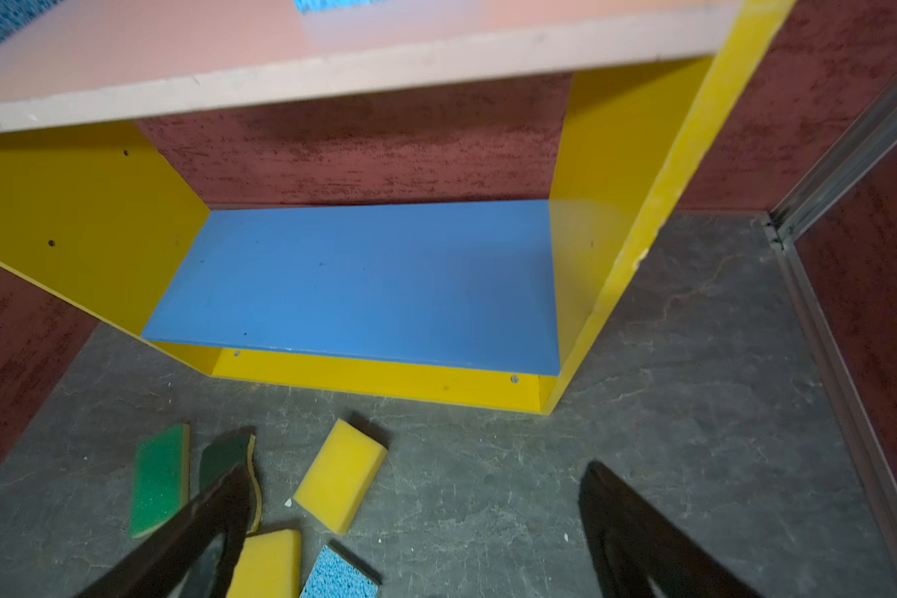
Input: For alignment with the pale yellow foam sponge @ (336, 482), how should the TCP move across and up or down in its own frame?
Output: Left by 9 centimetres and down by 27 centimetres.
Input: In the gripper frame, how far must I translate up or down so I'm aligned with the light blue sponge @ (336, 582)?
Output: Down by 33 centimetres.
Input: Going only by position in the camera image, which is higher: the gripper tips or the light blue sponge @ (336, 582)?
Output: The gripper tips.
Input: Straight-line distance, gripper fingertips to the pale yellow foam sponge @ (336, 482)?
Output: Around 35 centimetres.
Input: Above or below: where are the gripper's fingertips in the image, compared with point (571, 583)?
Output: Above.
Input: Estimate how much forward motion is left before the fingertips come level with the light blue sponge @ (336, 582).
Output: Around 13 centimetres.
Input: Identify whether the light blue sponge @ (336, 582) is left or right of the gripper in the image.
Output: Left.
